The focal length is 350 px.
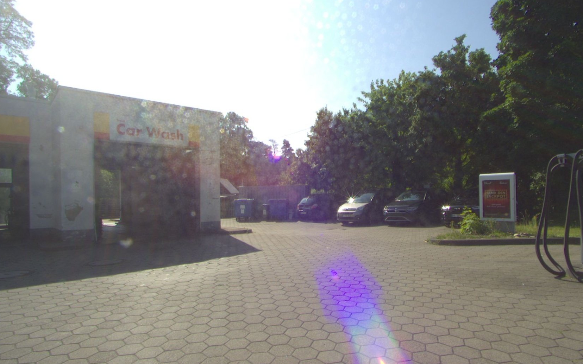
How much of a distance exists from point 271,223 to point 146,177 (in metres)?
7.36

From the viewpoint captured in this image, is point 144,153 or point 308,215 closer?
point 144,153

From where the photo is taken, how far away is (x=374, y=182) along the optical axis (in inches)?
969

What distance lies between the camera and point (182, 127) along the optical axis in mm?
12739

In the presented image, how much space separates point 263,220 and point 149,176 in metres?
7.10

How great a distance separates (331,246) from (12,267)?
706 centimetres

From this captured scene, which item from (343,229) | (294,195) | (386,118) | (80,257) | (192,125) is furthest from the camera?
(294,195)

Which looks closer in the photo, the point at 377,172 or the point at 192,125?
the point at 192,125

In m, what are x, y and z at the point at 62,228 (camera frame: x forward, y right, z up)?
(10.30, -6.72, -1.32)

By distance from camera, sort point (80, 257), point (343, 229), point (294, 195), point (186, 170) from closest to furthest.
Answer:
point (80, 257) < point (186, 170) < point (343, 229) < point (294, 195)

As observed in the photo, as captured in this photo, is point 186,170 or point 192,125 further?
point 186,170

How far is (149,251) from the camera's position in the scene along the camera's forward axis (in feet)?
28.6

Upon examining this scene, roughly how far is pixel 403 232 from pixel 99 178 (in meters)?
11.2

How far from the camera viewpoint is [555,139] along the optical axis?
41.1 ft

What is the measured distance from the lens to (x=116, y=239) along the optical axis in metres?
11.0

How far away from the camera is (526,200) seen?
17343mm

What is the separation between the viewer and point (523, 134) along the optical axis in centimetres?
1308

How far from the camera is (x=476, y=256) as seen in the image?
24.2 feet

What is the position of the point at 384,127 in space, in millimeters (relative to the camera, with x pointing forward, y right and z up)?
(21645, 5854, 3290)

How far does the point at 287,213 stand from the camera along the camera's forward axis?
2187 centimetres

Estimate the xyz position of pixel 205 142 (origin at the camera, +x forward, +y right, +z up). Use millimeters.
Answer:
(13343, -3269, 1439)

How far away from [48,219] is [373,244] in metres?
10.7

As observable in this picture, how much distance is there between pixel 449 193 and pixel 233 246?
733 inches
